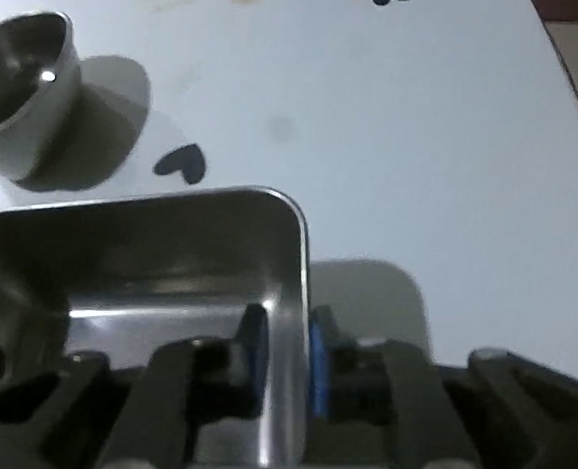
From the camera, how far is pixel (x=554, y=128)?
26.6 centimeters
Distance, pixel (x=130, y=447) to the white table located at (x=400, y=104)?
25.1 centimeters
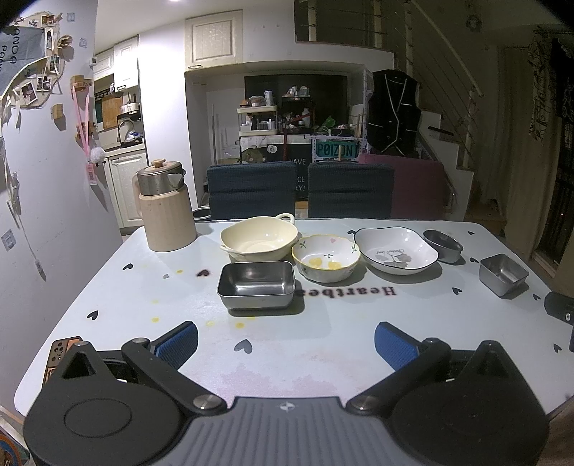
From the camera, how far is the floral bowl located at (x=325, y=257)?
61.9 centimeters
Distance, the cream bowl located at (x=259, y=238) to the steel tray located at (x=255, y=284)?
18.7 centimeters
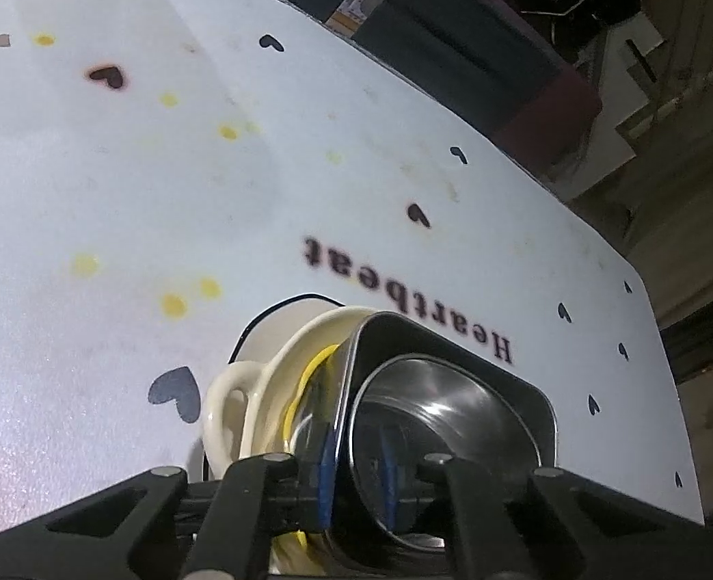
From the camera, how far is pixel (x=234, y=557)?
6.7 centimeters
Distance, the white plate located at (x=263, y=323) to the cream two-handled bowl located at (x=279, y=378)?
3.9 centimeters
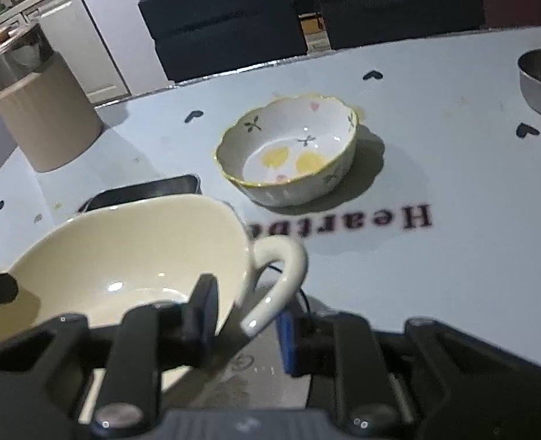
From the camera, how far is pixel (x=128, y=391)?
6.3 centimeters
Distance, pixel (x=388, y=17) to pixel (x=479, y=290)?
78.3 centimeters
